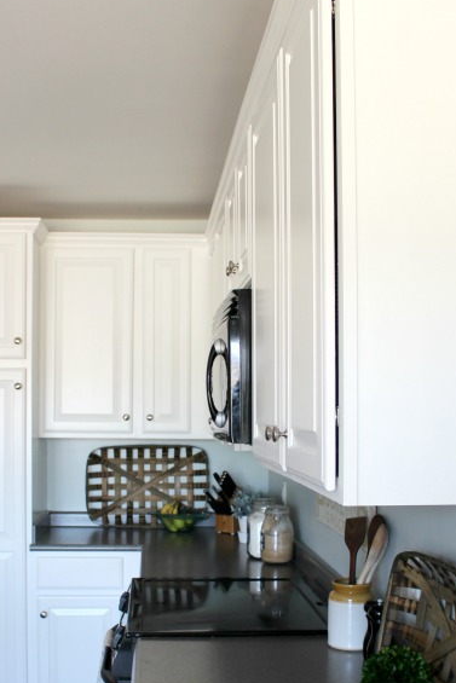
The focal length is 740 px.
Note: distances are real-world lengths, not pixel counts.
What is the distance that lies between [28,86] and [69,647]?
2261 millimetres

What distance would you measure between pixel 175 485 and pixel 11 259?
4.43 ft

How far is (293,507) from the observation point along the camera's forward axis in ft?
9.99

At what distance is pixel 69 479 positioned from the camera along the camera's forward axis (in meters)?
3.70

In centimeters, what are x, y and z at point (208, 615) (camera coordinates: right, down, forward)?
(-5, 76, 198)

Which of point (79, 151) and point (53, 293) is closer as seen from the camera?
point (79, 151)

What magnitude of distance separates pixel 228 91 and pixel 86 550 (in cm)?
195

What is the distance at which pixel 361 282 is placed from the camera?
1.11 meters

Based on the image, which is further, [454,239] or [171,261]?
[171,261]

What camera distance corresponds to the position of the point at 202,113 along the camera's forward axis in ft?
8.52

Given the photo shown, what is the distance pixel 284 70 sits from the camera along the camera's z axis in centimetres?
153

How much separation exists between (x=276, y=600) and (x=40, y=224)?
203 centimetres

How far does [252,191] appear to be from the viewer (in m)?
2.03

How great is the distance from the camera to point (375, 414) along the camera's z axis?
110 cm

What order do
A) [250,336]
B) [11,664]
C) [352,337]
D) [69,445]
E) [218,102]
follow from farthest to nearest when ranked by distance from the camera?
1. [69,445]
2. [11,664]
3. [218,102]
4. [250,336]
5. [352,337]

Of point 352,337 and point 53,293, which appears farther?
point 53,293

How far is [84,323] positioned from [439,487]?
2.60 meters

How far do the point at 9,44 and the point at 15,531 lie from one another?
78.2 inches

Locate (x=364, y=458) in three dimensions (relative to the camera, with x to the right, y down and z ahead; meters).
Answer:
(0.20, 0.17, 1.09)

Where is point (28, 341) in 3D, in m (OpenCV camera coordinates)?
(-0.89, 0.00, 3.27)

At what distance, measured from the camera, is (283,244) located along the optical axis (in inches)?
60.5

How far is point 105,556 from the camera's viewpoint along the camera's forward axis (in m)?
3.14

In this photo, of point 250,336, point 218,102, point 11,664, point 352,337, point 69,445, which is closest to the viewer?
point 352,337
